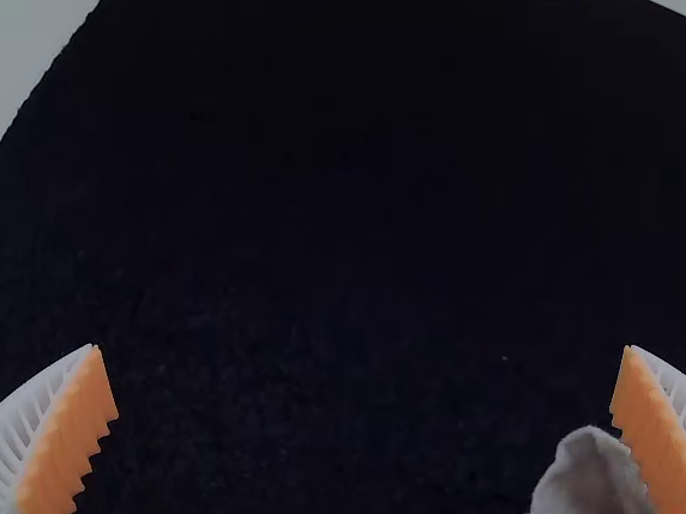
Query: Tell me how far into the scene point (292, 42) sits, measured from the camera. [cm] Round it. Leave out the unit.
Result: 47
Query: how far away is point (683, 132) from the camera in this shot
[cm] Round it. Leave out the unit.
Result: 51
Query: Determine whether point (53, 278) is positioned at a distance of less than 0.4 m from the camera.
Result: yep
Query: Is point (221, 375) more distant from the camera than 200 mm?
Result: yep
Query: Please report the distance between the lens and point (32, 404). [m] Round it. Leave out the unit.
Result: 0.10
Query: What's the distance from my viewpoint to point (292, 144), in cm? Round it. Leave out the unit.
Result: 40
